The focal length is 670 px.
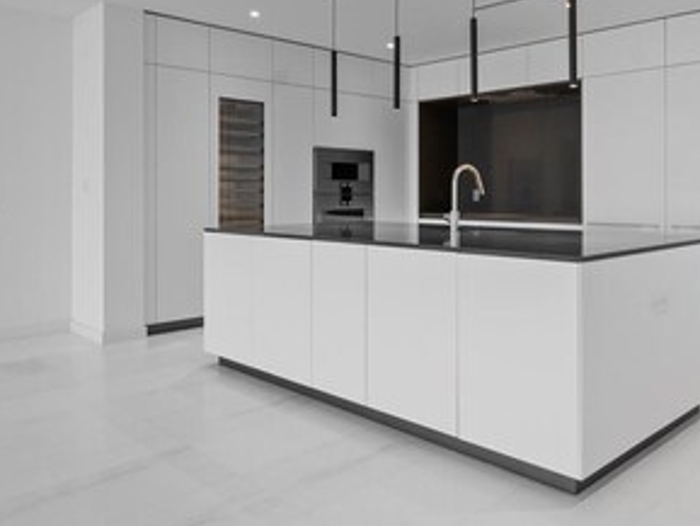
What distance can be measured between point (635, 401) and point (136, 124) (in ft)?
15.8

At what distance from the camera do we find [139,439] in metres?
3.69

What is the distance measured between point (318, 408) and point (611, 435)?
69.8 inches

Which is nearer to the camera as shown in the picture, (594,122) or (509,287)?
(509,287)

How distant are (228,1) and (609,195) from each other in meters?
3.78

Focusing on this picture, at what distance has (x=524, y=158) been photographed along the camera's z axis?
729 cm

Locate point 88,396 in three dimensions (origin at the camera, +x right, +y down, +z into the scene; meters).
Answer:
(-1.56, 0.80, 4.55)

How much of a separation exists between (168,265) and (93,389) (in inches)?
73.6

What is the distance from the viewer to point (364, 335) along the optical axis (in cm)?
367

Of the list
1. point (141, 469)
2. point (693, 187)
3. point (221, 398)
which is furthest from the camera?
point (693, 187)

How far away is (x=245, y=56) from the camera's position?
22.0 ft

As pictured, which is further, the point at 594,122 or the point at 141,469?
the point at 594,122

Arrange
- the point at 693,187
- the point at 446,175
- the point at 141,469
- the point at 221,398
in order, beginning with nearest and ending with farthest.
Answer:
the point at 141,469 → the point at 221,398 → the point at 693,187 → the point at 446,175

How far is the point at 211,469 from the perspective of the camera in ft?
10.7

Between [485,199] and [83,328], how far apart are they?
437cm

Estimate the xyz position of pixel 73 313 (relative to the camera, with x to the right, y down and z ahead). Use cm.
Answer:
(-244, 43, 670)

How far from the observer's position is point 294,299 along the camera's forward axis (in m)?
4.19

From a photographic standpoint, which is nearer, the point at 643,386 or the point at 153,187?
the point at 643,386

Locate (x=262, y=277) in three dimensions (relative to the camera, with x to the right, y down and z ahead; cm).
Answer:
(-52, 8, 447)

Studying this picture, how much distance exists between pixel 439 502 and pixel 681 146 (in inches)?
163

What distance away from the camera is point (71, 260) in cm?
670

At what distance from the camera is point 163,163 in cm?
632

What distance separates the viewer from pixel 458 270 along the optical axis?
3079 millimetres
